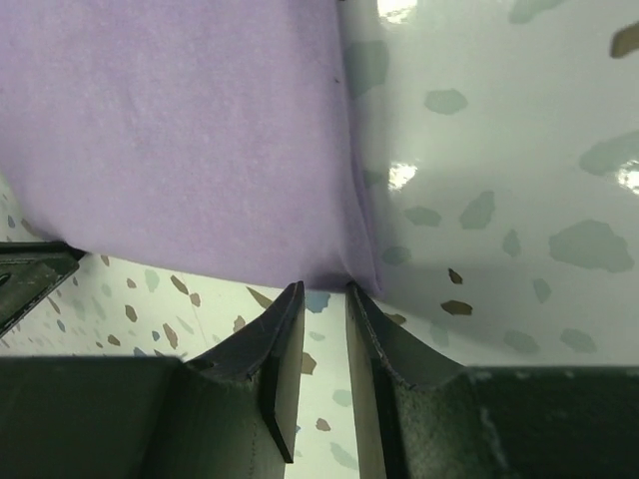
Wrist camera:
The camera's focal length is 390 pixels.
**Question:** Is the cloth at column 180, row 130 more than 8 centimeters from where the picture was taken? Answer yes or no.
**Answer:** yes

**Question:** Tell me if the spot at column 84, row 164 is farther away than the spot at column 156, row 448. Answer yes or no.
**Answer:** yes

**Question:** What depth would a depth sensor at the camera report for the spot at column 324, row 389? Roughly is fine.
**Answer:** 19 centimeters

